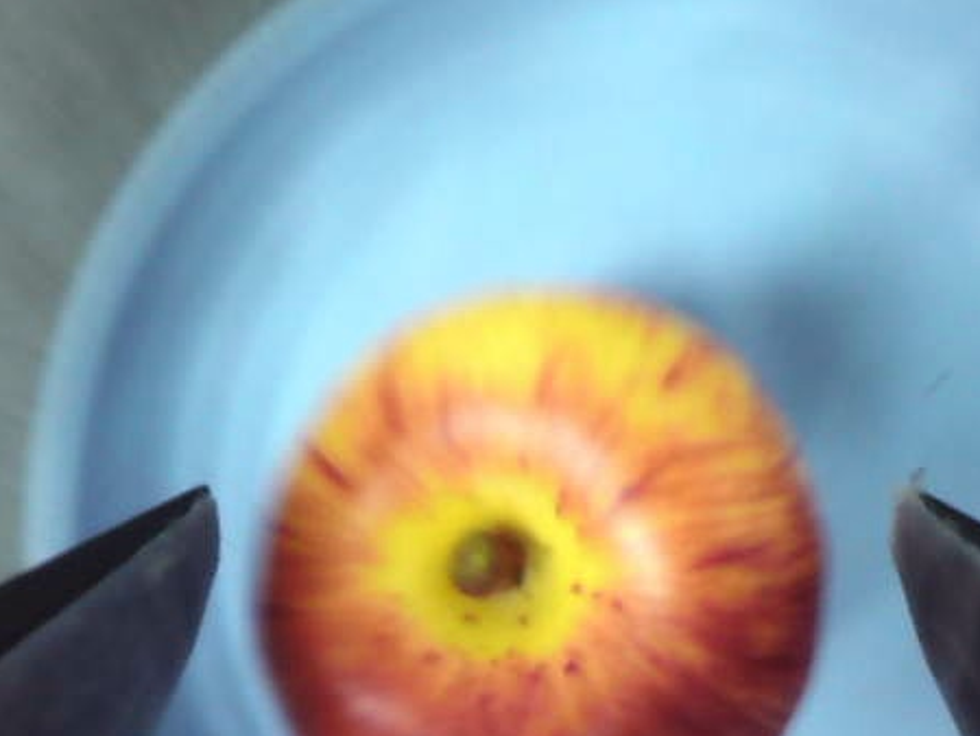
how far r the fingers from the apple at 538,588
In m, please.
Answer:
around 0.024 meters
What's the fingertip-to-target distance if the target is the blue plate at 813,112, in m?
Answer:
around 0.091 meters
